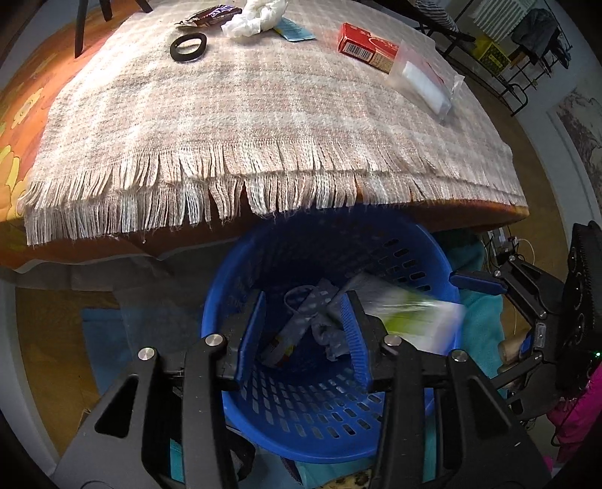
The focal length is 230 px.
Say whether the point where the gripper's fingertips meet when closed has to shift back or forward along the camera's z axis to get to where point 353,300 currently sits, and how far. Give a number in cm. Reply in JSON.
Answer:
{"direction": "back", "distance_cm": 2.8}

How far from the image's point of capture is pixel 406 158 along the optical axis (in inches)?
6.42

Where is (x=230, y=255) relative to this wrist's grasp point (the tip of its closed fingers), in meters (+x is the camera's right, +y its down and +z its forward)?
(-0.051, -0.022, 0.030)

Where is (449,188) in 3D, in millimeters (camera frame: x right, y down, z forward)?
(132, -44, 174)

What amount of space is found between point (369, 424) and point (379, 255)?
0.662 feet

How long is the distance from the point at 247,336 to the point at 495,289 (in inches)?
7.86

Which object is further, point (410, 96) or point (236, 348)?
point (410, 96)

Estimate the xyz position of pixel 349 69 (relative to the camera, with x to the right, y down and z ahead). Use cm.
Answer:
(4.6, -16.3, 17.8)

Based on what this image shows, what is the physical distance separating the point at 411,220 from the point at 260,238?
0.144 metres

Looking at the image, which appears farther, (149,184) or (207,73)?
(207,73)

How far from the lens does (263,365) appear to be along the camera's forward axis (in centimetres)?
33.3

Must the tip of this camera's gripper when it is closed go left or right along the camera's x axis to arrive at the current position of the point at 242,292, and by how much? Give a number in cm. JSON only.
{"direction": "left", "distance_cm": 4.8}

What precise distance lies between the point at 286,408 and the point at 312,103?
0.298 meters

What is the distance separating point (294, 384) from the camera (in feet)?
1.008

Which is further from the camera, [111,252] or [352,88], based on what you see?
[111,252]

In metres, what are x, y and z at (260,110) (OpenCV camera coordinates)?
(-0.028, -0.086, 0.138)

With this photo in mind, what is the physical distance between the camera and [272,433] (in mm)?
135

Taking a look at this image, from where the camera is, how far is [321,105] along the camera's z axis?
15.4cm

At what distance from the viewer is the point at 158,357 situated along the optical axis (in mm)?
64

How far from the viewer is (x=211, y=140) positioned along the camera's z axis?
0.122m

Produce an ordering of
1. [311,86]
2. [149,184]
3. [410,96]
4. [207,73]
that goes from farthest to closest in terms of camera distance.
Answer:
[410,96]
[311,86]
[207,73]
[149,184]

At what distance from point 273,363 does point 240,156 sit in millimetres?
336

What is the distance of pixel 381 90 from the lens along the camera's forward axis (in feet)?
0.601

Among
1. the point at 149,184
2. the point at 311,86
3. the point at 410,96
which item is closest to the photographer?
the point at 149,184

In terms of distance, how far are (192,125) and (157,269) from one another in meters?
0.330

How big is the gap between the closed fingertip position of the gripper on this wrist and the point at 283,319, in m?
0.255

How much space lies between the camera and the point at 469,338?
10.37 inches
